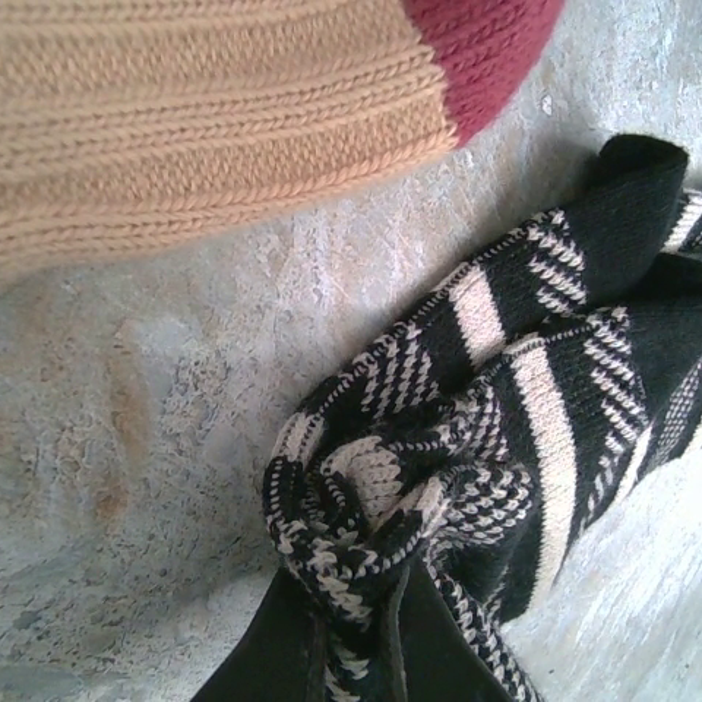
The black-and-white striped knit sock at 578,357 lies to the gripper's right.
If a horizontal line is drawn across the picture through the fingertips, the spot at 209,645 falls below it.
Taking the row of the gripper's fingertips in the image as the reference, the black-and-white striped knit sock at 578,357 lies above it.
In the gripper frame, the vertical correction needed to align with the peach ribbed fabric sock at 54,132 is 7 cm up.
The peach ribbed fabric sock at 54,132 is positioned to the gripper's left.
